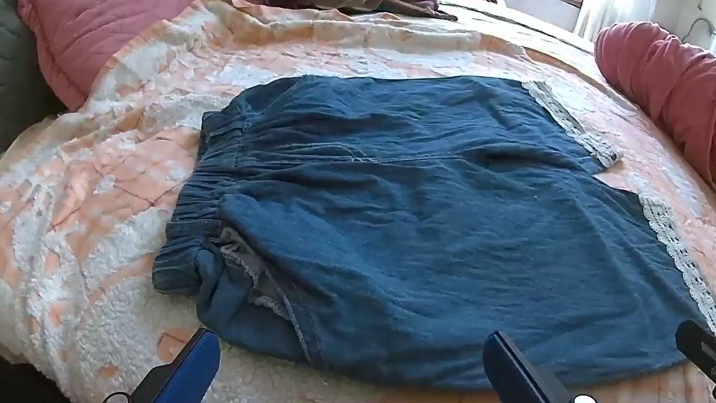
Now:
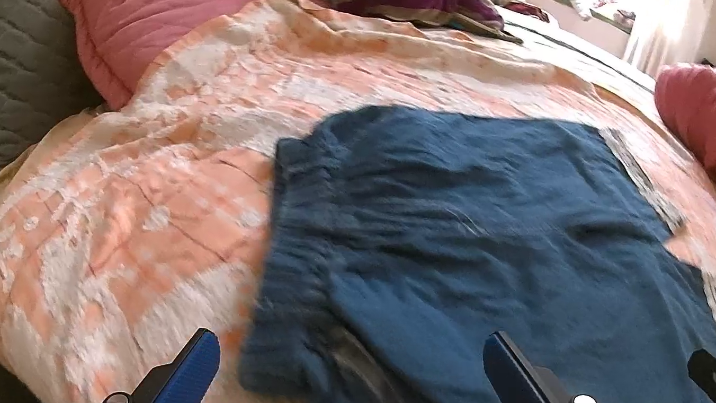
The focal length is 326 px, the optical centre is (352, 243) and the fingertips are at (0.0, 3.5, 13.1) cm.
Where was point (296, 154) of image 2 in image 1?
[217, 123]
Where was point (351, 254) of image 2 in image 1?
[248, 182]
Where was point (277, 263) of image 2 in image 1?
[187, 193]
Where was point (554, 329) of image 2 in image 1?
[444, 233]
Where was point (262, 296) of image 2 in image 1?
[174, 216]
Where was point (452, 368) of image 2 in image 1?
[323, 254]
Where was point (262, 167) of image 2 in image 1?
[191, 138]
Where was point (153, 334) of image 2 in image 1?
[95, 264]
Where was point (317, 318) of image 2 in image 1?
[211, 226]
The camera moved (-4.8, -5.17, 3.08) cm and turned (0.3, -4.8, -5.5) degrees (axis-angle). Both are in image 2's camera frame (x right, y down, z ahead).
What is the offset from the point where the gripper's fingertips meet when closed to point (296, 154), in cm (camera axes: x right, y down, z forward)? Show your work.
In image 1: (217, 123)
Lens distortion: too large to triangulate
Depth by eye ≈ 25.4 cm
Right of the camera ≈ -4.5 cm
Down from the camera ≈ -7.2 cm
From the fingertips = (right, down, depth) - fingertips = (-4.5, -7.2, 25.4) - (0.0, 3.5, 13.1) = (-4.5, -10.7, 12.3) cm
Between the fingers? no
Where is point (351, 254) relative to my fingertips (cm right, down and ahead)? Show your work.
In image 1: (248, 182)
Lens distortion: small
Without the rotation = (248, 182) rotated by (-0.3, 4.8, 5.5) degrees = (283, 177)
Disparity in y = 177 - 254 = -77 px
Pixels from centre = 177 - 243 = -66 px
Depth = (focal length × move down - pixels from centre × move ahead) / disparity = (326 × (-5.17) - (-66) × 3.08) / (-77) = (-1685.42 - (-203.28)) / (-77) = -1482.14 / (-77) = 19.2 cm
Right of the camera = (x - centre x) × depth / focal length = (351 - 352) × 19.2 / 326 = -0.1 cm
Down from the camera = (y - centre y) × depth / focal length = (254 - 243) × 19.2 / 326 = 0.6 cm
From the fingertips = (right, down, depth) - fingertips = (-0.1, 0.6, 19.2) - (0.0, 3.5, 13.1) = (-0.1, -2.9, 6.1) cm
Between the fingers? no
